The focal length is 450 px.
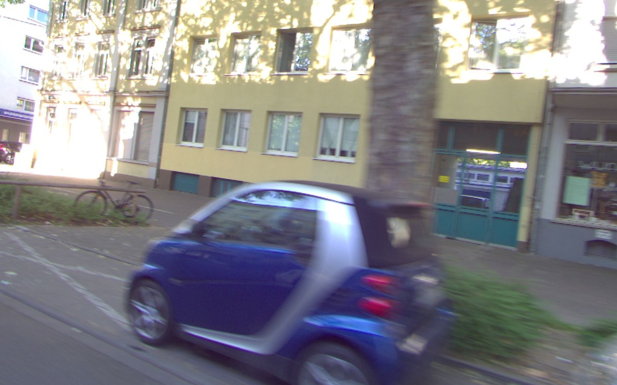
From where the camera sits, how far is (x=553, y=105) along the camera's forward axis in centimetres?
1395

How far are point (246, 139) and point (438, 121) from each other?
15.3 m

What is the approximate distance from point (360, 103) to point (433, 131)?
12.1 m

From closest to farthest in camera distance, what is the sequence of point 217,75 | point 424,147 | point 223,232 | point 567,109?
point 223,232 → point 424,147 → point 567,109 → point 217,75

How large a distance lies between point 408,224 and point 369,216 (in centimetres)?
42

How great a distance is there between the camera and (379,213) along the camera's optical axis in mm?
3048

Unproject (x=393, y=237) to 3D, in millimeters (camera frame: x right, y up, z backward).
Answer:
(558, -281, -3018)

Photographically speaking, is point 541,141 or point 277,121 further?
point 277,121

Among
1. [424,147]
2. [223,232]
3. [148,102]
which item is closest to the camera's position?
[223,232]

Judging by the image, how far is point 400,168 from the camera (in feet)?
17.1

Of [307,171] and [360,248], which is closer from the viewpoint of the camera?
[360,248]

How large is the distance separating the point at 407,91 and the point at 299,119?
13.9 m

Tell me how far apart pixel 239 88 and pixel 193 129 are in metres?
4.67

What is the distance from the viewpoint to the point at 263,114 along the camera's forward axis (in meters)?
19.4

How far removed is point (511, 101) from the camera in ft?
48.0

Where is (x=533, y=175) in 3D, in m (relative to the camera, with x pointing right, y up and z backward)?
(7.01, 0.52, -14.40)

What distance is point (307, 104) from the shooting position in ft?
60.1

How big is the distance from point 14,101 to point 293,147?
3432 cm

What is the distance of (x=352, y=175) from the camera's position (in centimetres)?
1721

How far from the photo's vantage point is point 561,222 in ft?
45.6

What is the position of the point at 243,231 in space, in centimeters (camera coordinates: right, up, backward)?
(-55, -32, -384)

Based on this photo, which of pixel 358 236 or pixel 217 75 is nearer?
pixel 358 236

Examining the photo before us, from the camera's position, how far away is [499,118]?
14773 millimetres
